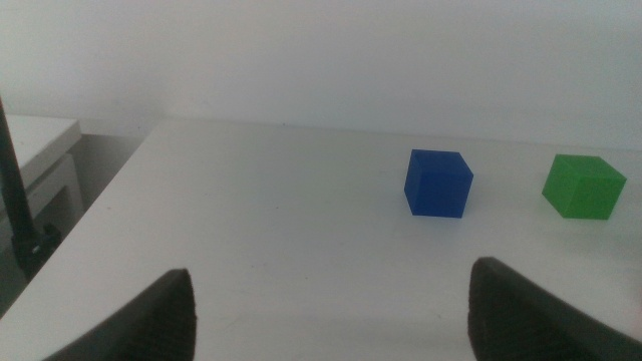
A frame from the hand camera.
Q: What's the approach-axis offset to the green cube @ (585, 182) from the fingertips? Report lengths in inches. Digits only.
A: 12.5
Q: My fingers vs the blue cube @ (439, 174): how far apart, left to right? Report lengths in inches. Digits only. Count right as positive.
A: +4.4
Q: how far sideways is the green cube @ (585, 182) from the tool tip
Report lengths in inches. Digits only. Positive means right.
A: +10.2
